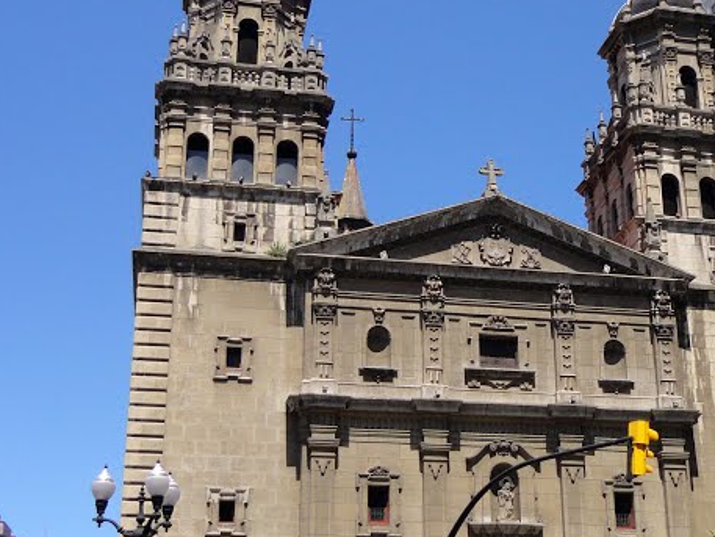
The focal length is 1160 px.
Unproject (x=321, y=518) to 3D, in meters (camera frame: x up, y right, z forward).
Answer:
(-7.67, -1.09, 35.57)

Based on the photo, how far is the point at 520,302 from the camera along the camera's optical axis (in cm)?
3960

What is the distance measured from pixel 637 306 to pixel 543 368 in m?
4.28

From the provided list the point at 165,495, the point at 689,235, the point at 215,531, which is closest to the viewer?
the point at 165,495

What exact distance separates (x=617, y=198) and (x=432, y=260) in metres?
10.5

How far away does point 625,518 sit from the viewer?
37.4 metres

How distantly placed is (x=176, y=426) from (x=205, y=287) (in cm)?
475

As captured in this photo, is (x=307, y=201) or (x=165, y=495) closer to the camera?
(x=165, y=495)

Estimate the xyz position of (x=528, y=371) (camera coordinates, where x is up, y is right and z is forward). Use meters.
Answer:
(-3.47, 5.72, 38.60)

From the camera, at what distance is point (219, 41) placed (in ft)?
138

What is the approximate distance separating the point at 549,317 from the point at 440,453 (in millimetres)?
6367

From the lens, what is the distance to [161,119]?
40.8 meters

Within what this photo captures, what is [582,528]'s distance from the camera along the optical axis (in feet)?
120

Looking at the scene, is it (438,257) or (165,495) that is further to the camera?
(438,257)

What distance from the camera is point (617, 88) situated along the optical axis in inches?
1873

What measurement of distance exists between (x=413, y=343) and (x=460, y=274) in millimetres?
2904

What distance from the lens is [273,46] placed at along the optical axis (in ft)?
140

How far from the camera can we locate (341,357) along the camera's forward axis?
3768 cm

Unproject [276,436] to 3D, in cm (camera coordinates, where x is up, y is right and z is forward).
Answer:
(-528, -254, 3670)

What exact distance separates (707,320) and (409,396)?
38.6ft

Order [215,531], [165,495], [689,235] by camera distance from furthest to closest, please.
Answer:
[689,235] → [215,531] → [165,495]

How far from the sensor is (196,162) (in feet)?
133

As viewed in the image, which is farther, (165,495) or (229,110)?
(229,110)
